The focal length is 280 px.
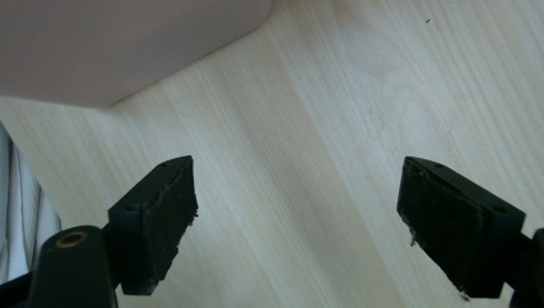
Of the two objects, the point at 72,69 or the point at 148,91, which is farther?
the point at 148,91

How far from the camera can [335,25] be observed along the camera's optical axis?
19.3cm

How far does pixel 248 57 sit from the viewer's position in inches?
7.56

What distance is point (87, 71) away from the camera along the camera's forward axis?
0.128 metres

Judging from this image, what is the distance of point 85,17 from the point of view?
93 millimetres

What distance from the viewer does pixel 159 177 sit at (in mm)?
78

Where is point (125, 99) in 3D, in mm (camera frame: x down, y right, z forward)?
(-37, -100, 190)

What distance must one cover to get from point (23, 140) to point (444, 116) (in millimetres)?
295

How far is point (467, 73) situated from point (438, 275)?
0.150 meters

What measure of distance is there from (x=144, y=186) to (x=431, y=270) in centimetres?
21.9

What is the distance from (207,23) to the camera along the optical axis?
145 millimetres

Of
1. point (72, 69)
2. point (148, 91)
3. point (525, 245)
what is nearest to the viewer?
point (525, 245)

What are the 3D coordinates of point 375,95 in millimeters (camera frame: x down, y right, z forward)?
(-41, 74, 197)

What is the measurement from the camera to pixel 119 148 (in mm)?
192

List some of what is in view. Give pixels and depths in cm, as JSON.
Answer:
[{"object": "pink box", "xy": [122, 44], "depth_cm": 12.2}]

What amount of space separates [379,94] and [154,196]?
17.5 cm

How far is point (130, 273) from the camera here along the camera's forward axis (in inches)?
2.59

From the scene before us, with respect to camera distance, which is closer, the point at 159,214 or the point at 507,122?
the point at 159,214
